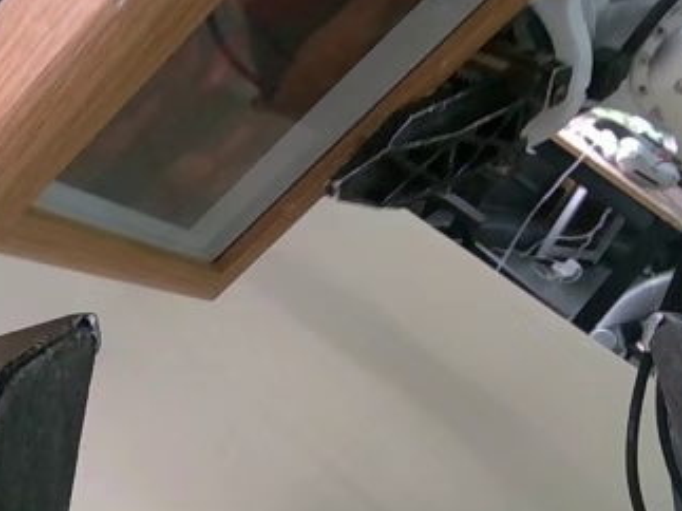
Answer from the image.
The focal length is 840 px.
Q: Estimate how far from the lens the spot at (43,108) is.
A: 0.149 metres
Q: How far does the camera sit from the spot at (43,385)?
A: 0.083 metres
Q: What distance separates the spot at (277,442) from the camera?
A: 0.366 metres
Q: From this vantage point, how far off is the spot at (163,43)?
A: 0.155 metres
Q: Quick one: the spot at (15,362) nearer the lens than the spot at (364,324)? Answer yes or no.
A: yes
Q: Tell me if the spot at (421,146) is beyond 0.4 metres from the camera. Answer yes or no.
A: no
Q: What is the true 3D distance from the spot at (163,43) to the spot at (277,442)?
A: 0.245 metres
